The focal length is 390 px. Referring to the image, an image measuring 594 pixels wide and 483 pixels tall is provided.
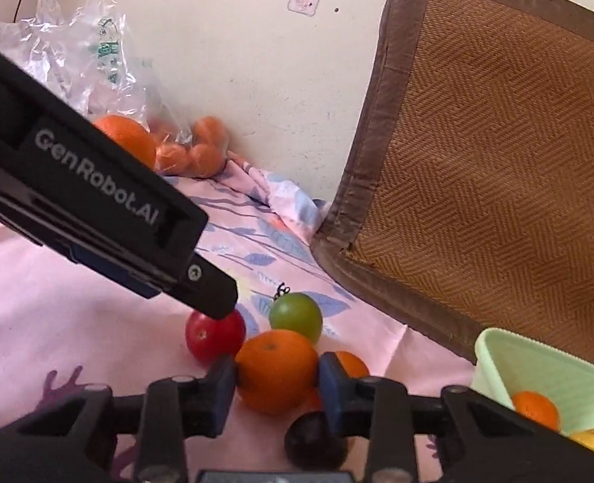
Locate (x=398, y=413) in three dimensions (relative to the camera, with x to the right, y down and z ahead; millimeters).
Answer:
(22, 37, 77)

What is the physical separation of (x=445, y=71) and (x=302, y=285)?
0.228 metres

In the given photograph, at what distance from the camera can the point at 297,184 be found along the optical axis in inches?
16.66

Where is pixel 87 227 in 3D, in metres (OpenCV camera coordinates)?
(-0.044, -0.004, 0.075)

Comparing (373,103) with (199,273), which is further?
(373,103)

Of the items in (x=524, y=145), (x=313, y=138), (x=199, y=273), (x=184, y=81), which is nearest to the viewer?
(x=199, y=273)

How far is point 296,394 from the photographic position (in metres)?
0.134

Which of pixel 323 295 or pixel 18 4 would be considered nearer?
pixel 323 295

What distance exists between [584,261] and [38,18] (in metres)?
0.622

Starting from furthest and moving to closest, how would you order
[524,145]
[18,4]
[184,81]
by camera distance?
[18,4] > [184,81] > [524,145]

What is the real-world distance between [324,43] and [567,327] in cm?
36.3

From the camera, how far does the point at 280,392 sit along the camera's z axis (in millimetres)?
132

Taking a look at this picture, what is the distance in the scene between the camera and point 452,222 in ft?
1.122

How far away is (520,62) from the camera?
0.910ft

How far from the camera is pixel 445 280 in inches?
13.59

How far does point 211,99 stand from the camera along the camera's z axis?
0.441 metres

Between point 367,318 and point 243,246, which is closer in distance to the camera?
point 367,318

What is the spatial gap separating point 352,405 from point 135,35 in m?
0.549

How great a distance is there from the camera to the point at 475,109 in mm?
311

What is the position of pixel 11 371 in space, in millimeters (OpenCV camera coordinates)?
(-117, 51, 124)

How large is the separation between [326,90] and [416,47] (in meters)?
0.104

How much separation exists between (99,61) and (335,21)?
26.3cm

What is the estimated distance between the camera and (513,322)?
313 mm
